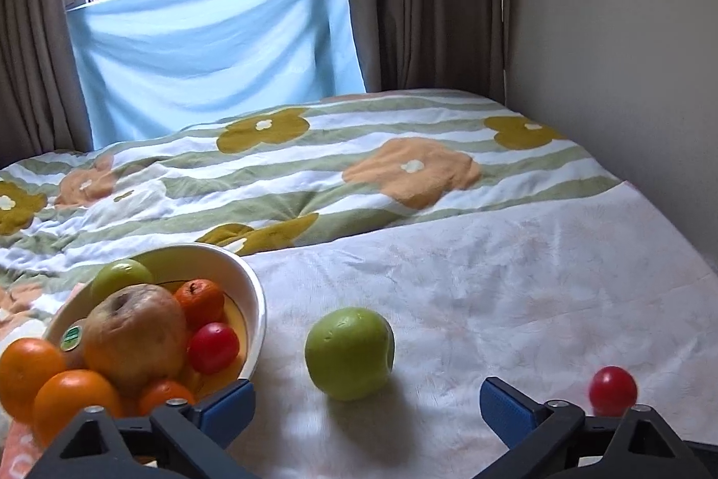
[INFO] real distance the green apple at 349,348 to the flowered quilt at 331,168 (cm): 68.3
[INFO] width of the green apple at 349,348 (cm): 4.9
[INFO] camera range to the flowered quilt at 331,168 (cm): 80.2
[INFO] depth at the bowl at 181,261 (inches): 11.2
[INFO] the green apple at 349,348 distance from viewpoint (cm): 19.7
